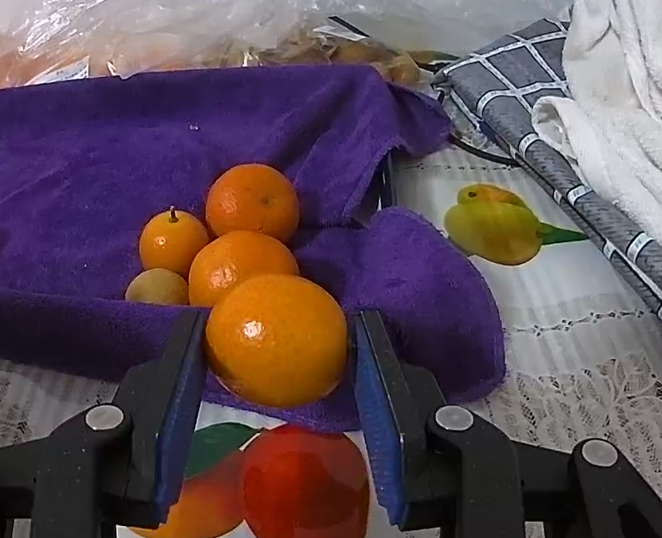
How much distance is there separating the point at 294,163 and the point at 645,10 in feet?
0.708

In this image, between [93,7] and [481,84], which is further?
[93,7]

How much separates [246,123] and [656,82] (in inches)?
9.63

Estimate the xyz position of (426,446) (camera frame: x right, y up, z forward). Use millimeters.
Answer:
(17, -31, 81)

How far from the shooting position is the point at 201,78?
0.301 metres

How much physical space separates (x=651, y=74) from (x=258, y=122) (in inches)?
9.24

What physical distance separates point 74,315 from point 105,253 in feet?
0.238

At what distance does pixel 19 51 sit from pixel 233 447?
1.159 feet

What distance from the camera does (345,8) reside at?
10.90 inches

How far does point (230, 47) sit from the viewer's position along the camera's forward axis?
1.015 feet

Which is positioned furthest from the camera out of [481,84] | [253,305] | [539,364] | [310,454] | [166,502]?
[481,84]

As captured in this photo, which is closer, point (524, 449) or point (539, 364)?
point (524, 449)

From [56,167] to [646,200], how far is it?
13.30 inches

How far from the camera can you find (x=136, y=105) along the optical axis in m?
0.309

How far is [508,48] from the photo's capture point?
11.74 inches

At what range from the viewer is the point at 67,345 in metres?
0.169

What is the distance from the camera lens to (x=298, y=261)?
216 millimetres

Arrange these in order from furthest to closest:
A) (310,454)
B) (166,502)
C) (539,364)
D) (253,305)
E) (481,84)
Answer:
(481,84)
(539,364)
(310,454)
(253,305)
(166,502)

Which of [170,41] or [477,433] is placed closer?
[477,433]

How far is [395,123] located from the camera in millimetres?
256

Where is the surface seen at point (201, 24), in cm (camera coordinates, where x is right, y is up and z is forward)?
(-8.9, 17.1, 30.9)

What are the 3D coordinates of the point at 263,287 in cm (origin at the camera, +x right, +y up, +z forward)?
(-1.5, -0.4, 11.2)

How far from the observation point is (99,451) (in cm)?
7.0
